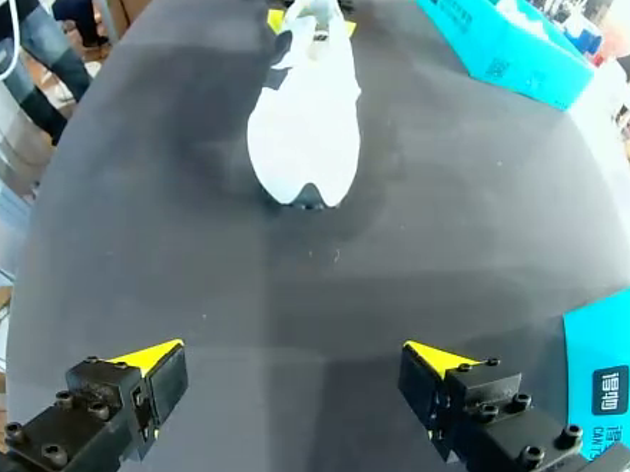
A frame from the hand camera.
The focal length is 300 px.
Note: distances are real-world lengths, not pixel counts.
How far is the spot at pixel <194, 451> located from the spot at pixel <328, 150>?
0.275 m
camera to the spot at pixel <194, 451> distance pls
0.186 m
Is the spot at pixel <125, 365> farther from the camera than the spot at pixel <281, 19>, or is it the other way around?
the spot at pixel <281, 19>
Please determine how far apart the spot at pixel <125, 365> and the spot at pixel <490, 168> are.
0.417 m
